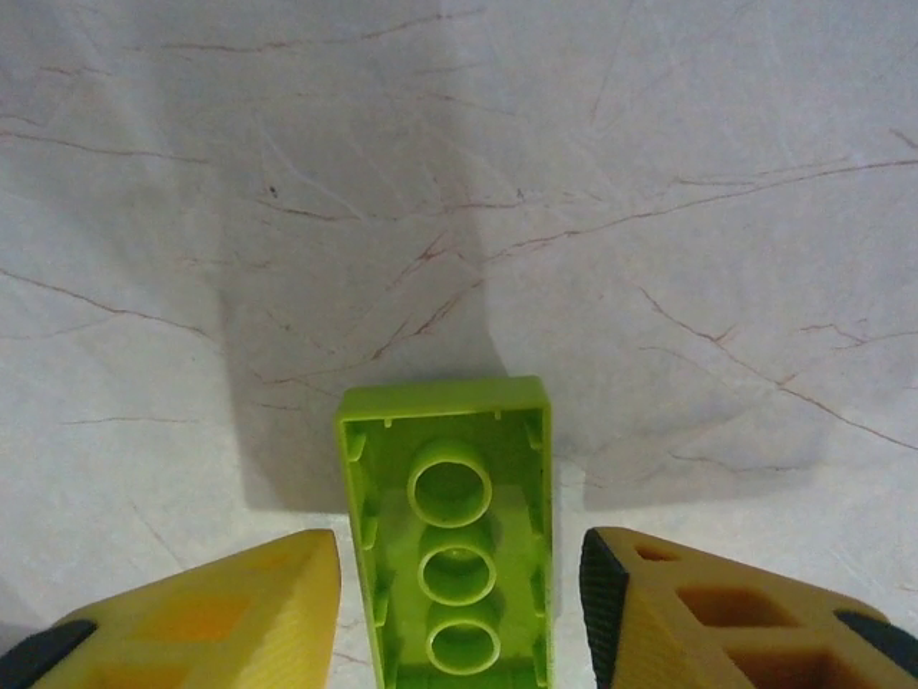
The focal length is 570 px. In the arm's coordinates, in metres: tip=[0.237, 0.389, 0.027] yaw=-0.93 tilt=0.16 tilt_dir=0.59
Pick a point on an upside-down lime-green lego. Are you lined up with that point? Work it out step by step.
Upside-down lime-green lego: at (448, 475)
Spot straight below the gripper: (461, 559)
Offset right in the picture ≈ -0.002 m
Offset up in the picture ≈ 0.014 m
Picture right, in the arm's axes = (cos(yaw), sin(yaw)) = (cos(-0.93), sin(-0.93)) = (0.598, -0.802)
Picture up, in the arm's axes = (-sin(yaw), cos(yaw)) = (0.802, 0.598)
Move = offset right × picture right + offset up × picture up = -0.002 × (0.598, -0.802) + 0.014 × (0.802, 0.598) = (0.010, 0.010) m
Goal = tip + move = (0.237, 0.389) + (0.010, 0.010) = (0.247, 0.399) m
Length of the move = √(0.010² + 0.010²) = 0.014 m
Lined up (within 0.02 m)? 0.014 < 0.02, so yes
